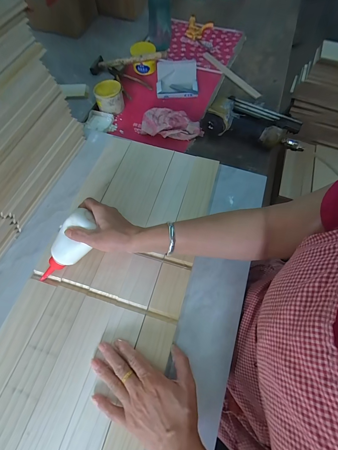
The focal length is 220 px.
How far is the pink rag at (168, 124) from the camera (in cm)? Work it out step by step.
Edges: (141, 122), (203, 132)
Actual size parallel to the image plane ~ 17.1 cm
Apparent size = sqrt((203 - 141)**2 + (132 - 122)**2) = 63 px
Distance from the camera = focal length * actual size / apparent size = 220 * 17.1 / 63 = 59.7 cm
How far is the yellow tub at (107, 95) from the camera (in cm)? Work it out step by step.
Edges: (109, 79), (109, 113)
Actual size parallel to the image plane ~ 9.8 cm
Apparent size = 113 - 79 = 34 px
Distance from the camera = focal length * actual size / apparent size = 220 * 9.8 / 34 = 63.4 cm
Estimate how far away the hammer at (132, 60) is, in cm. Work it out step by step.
Edges: (90, 69), (167, 51)
Actual size parallel to the image plane ~ 24.3 cm
Apparent size = sqrt((167 - 90)**2 + (69 - 51)**2) = 79 px
Distance from the camera = focal length * actual size / apparent size = 220 * 24.3 / 79 = 67.7 cm
